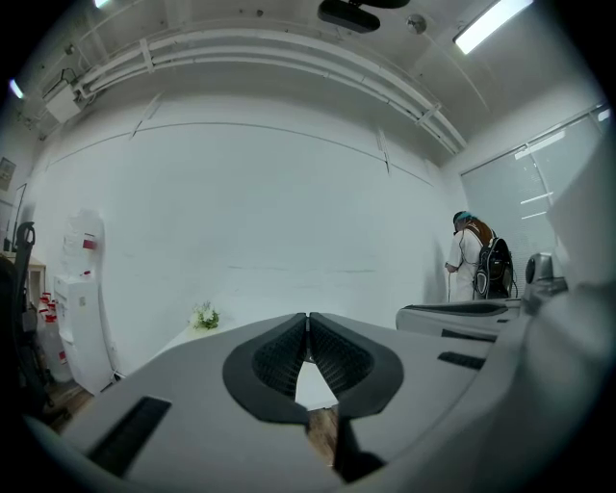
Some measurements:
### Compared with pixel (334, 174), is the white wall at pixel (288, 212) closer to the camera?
yes

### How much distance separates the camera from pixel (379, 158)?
approx. 124.5 centimeters

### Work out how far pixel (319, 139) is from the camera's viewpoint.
approx. 106.7 centimeters

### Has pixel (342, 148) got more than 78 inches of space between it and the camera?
no

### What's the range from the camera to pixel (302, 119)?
approx. 105.6 centimeters

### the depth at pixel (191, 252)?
approx. 70.7 centimeters

